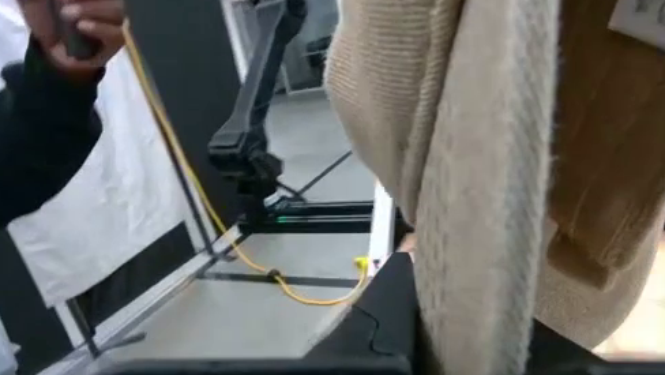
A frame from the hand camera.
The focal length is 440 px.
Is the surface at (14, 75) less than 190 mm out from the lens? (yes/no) no
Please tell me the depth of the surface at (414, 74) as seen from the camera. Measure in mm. That's 76 mm.
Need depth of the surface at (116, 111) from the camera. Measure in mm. It's roughly 2169 mm from the lens.
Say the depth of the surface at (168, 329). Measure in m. 2.048 m from the camera.
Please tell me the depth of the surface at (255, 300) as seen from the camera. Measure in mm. 2089 mm from the camera.
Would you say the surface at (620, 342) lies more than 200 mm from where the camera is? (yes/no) yes
